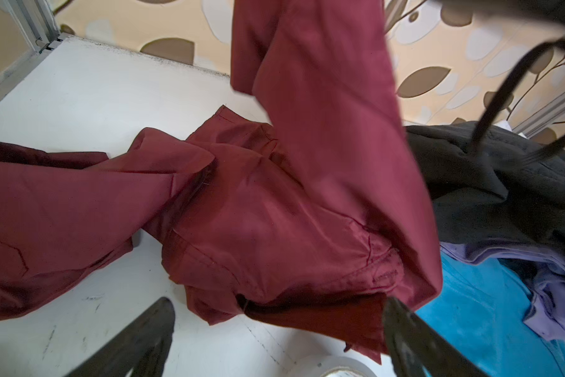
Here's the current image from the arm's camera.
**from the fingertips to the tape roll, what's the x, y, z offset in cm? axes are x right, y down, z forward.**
(4.8, 10.3, 10.4)

